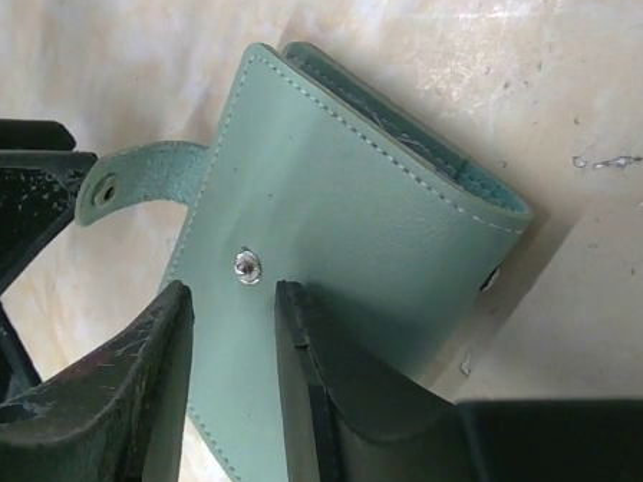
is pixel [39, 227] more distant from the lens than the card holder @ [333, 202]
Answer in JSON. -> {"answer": true}
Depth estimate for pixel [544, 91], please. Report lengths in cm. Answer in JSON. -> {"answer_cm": 12.3}
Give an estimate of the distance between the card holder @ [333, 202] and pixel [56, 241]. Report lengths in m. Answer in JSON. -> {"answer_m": 0.172}
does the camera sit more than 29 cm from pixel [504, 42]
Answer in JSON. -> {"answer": false}
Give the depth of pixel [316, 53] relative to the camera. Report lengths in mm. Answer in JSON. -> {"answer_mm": 153}
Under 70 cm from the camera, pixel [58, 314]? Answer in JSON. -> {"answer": true}
